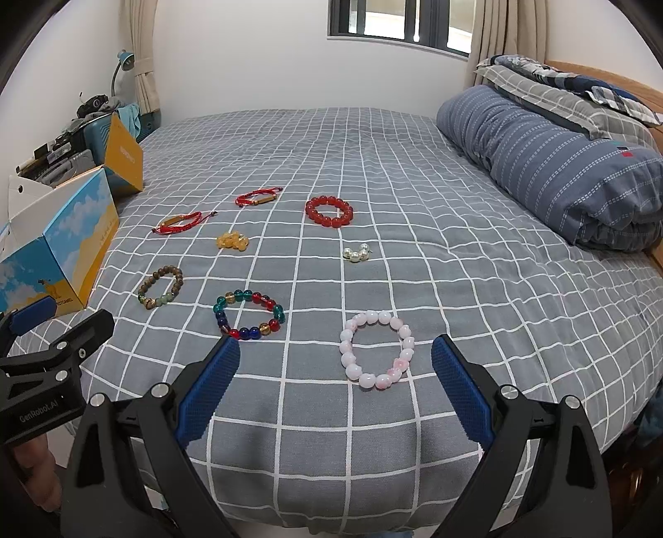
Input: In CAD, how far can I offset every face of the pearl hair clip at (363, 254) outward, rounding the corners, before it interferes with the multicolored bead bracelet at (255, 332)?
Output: 0.098 meters
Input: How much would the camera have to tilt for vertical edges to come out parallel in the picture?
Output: 41°
